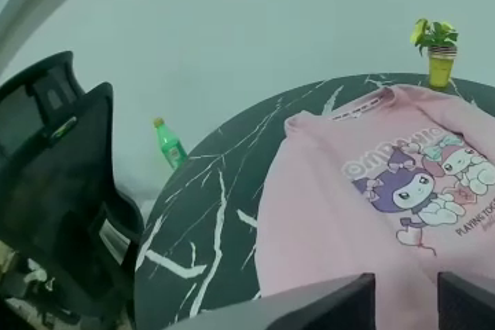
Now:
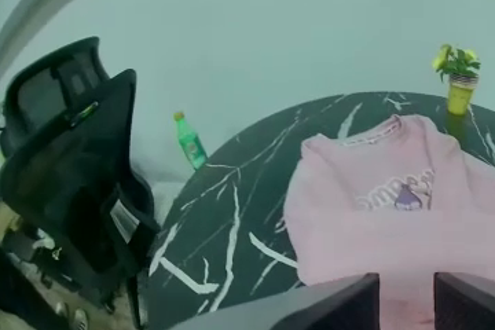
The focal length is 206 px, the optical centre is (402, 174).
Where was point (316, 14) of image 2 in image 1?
[289, 7]
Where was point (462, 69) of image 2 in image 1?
[440, 40]
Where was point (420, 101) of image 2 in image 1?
[401, 79]
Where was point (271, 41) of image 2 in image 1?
[245, 40]
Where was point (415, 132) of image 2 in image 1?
[403, 100]
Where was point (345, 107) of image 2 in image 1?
[327, 91]
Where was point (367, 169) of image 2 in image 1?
[355, 138]
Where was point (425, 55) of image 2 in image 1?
[401, 38]
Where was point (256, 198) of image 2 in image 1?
[242, 178]
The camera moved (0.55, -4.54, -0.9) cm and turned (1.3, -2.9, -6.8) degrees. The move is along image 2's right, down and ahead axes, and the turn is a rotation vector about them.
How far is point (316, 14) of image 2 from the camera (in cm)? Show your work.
In image 1: (289, 7)
Lens distortion: too large to triangulate
Depth by eye ≈ 59.5 cm
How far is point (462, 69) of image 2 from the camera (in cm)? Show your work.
In image 1: (440, 40)
Lens distortion: too large to triangulate
Depth by eye ≈ 44.4 cm
